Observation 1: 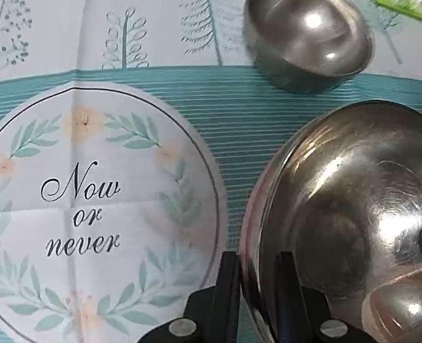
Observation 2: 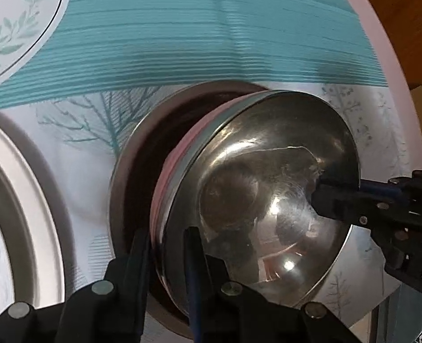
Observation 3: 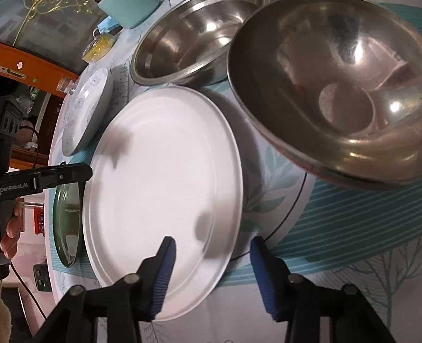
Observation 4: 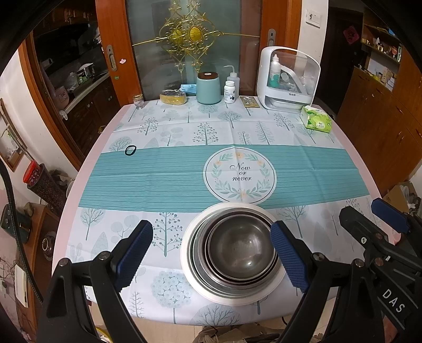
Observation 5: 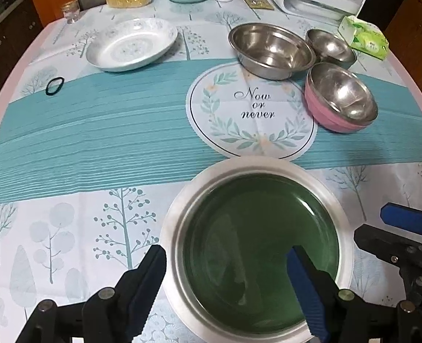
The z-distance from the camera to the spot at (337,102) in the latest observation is 305 mm.
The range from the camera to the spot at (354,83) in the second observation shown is 283 mm.
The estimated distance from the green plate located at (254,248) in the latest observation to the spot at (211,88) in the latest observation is 240 mm.
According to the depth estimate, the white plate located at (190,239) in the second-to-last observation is 313 mm from the camera.
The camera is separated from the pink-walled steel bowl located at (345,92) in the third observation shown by 88 mm.
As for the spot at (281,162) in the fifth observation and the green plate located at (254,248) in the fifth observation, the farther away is the spot at (281,162) in the fifth observation.
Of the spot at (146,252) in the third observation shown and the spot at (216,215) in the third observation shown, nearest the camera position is the spot at (216,215) in the third observation shown.
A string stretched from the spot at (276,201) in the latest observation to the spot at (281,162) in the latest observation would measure 49 mm.
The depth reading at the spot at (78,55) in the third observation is 459 mm.
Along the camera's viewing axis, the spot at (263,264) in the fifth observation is 223 mm out.
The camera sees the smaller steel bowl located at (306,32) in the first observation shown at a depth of 266 mm.
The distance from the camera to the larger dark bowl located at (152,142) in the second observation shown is 132 mm.
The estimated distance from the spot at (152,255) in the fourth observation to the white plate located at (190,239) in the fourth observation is 93 mm.
